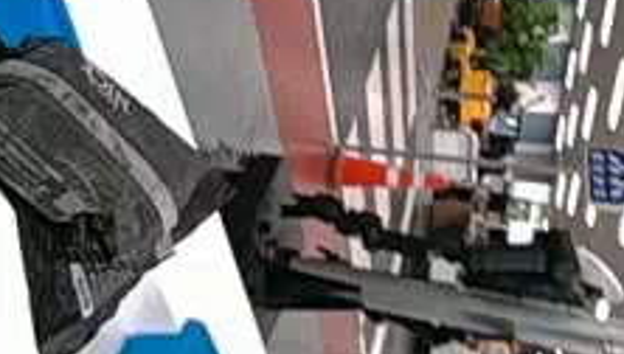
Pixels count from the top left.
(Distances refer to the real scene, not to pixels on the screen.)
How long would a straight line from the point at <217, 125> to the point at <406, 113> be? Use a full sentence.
As the crow flies, the point at <217, 125> to the point at <406, 113> is 16.5 feet.
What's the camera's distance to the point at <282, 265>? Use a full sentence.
The point at <282, 265> lies at roughly 7.4 feet from the camera.
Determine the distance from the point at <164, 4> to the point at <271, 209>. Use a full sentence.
Going straight from the point at <164, 4> to the point at <271, 209> covers 2.7 feet.
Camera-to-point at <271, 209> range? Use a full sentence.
Along the camera's viewing axis, the point at <271, 209> is 7.3 feet out.
